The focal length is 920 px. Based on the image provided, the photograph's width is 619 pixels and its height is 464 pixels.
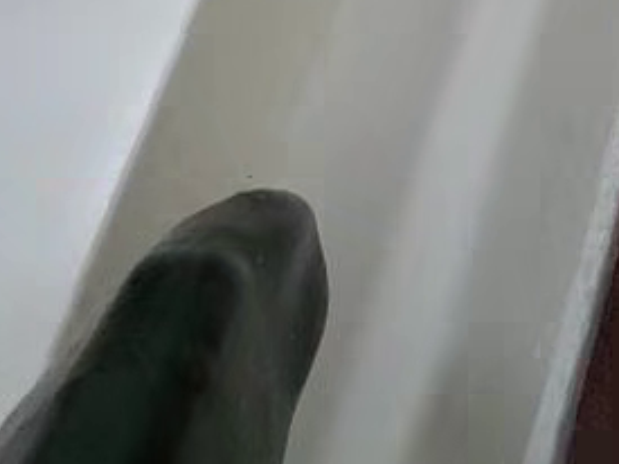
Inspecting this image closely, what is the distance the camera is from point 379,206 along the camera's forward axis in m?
0.14

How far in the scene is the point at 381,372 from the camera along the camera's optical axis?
0.443 ft

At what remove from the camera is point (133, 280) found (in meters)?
0.08

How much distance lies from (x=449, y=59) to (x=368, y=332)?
4.6 cm

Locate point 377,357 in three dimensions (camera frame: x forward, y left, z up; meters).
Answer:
(0.137, -0.010, -0.018)

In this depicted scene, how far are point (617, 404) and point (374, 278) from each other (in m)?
0.04

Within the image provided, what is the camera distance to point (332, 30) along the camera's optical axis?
15.7 cm

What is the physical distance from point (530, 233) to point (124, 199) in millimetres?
56

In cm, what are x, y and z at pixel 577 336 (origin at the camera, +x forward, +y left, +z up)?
(8.2, -2.4, -1.0)

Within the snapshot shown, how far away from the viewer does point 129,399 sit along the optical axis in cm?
6.5

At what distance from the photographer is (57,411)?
66 mm

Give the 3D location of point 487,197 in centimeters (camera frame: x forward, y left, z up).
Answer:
(13.6, -2.7, 0.5)

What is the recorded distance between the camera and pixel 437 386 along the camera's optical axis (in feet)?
0.42

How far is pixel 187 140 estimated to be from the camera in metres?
0.13

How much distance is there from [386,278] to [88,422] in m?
0.08

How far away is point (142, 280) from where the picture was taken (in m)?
0.08
